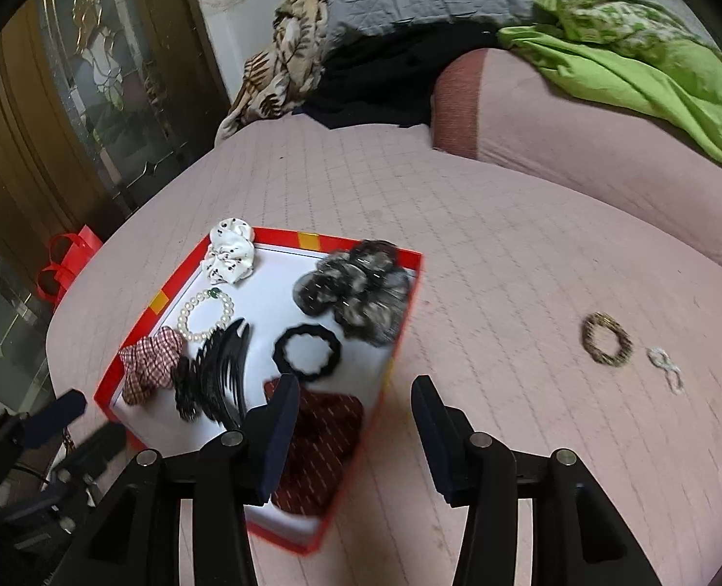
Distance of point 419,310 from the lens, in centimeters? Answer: 27.1 centimeters
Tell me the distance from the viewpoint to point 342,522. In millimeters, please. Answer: 160 millimeters
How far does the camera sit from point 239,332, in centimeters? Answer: 24.3 centimeters
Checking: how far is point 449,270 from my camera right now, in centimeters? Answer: 29.7 centimeters
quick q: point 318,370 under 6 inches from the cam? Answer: no
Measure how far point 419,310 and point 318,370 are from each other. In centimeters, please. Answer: 10.6 centimeters
